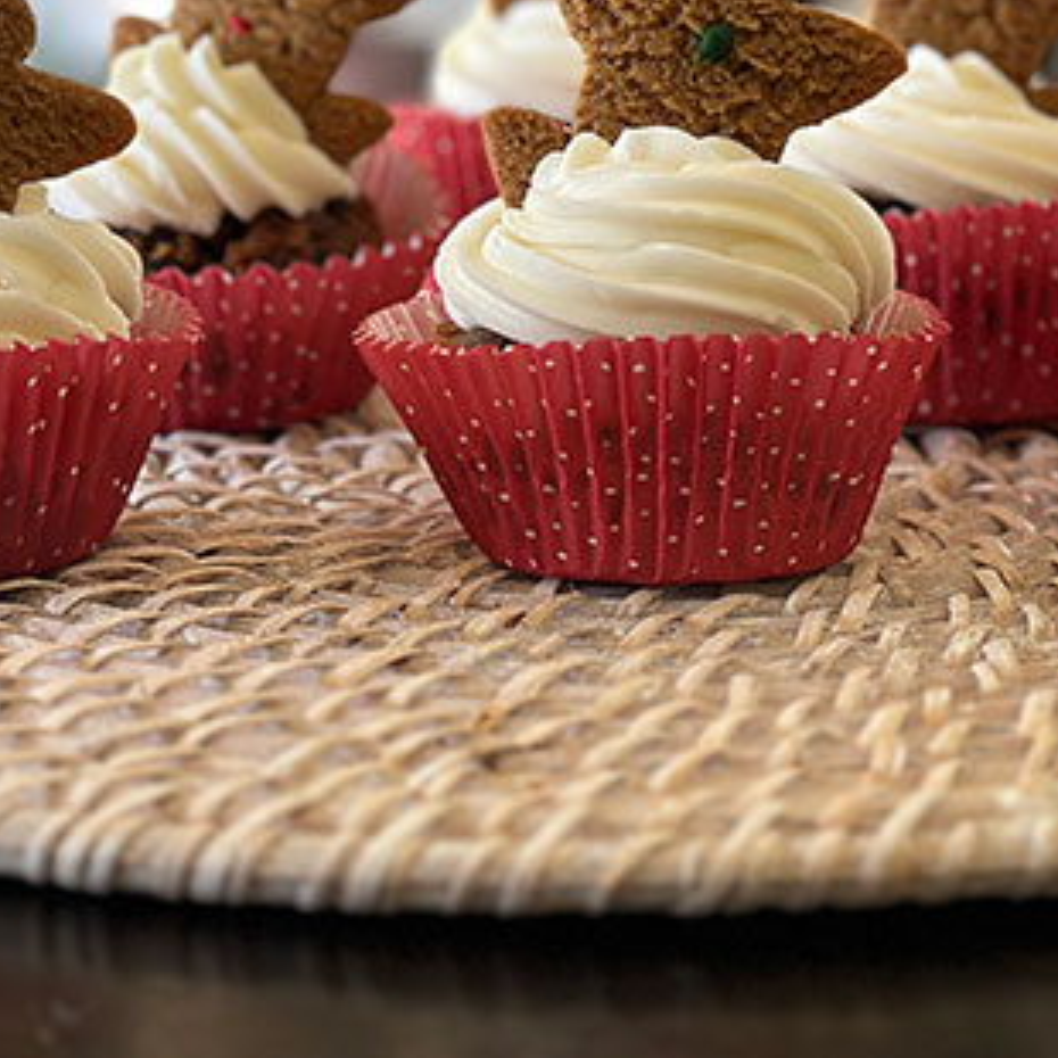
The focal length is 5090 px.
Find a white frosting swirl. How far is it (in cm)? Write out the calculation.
Pixel: (667, 247)
Edges: (435, 254), (889, 244)
Size in pixels = sqrt((889 - 435)^2 + (254 - 244)^2) = 454 px
Actual size: about 6.0 cm
Depth = focal length * actual size / size in pixels = 5090 * 6.0 / 454 = 67.3 cm
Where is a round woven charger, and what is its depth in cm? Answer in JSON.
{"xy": [629, 701], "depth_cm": 60.7}
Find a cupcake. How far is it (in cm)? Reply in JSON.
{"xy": [670, 284], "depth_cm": 66.3}
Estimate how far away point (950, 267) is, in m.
0.752
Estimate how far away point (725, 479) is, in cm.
66.0
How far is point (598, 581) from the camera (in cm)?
66.4
